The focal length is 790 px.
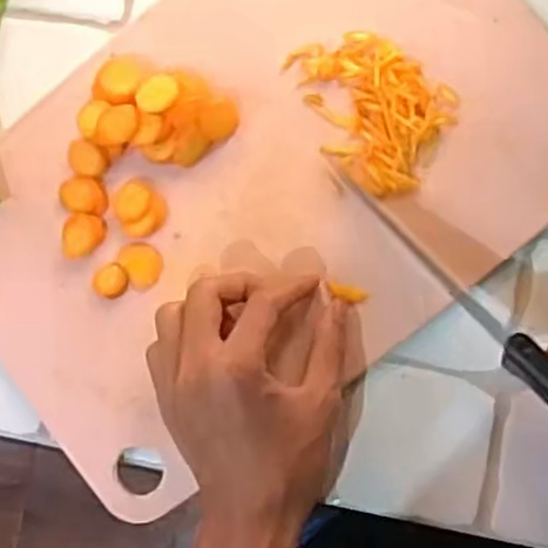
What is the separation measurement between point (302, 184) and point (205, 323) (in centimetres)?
10.2

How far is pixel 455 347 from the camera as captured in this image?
1.378 feet

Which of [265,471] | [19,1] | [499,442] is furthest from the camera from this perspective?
[19,1]

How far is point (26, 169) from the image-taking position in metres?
0.462

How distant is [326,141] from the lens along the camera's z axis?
0.438 meters

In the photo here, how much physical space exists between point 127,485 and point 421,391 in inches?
6.77

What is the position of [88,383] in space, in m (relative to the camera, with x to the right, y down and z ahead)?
(-0.106, 0.063, 0.450)

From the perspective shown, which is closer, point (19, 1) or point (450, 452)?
point (450, 452)

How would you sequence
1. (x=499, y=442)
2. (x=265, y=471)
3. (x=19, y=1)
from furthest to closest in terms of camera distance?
(x=19, y=1)
(x=499, y=442)
(x=265, y=471)

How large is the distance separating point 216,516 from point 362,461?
8.9cm

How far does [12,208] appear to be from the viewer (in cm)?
46.2

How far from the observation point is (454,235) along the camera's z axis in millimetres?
425

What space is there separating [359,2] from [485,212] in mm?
139

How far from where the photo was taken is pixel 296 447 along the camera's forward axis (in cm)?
37.8

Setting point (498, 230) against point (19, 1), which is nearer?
point (498, 230)

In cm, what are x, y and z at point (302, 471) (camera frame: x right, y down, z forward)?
(1.4, 9.6, 37.9)

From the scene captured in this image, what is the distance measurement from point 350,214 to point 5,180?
201mm

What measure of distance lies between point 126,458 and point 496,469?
20.5 centimetres

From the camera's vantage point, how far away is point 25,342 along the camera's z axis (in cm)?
45.8

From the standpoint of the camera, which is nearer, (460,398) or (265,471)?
(265,471)

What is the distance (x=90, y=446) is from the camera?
446 mm

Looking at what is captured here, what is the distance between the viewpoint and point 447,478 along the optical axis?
0.416 m

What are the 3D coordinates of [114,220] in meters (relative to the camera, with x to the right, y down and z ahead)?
(-0.091, -0.030, 0.452)
